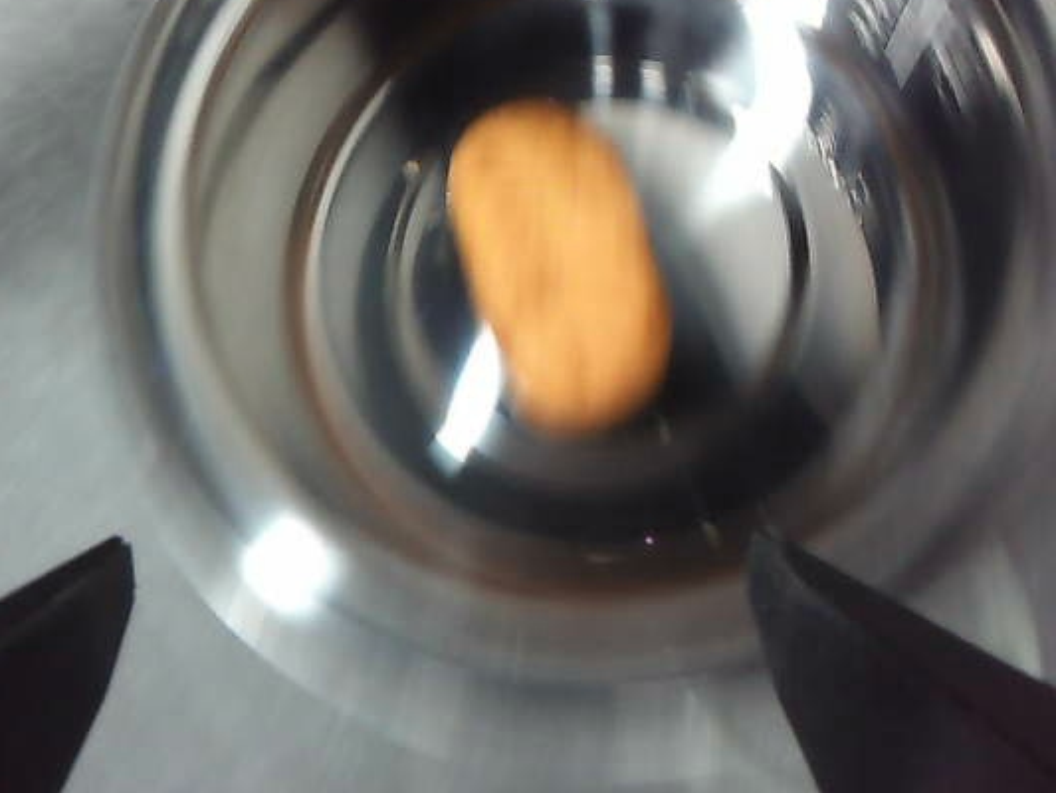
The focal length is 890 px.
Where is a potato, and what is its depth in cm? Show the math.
Pixel: (559, 260)
Endpoints: (506, 103), (613, 424)
Apparent size = √((613 − 506)² + (424 − 103)²) = 338 px
Real size ≈ 9.9 cm
Depth = focal length × real size ÷ apparent size = 890 × 9.9 ÷ 338 = 26.1 cm
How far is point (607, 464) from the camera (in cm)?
29.6
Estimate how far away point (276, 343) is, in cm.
26.5
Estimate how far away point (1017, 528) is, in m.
0.28
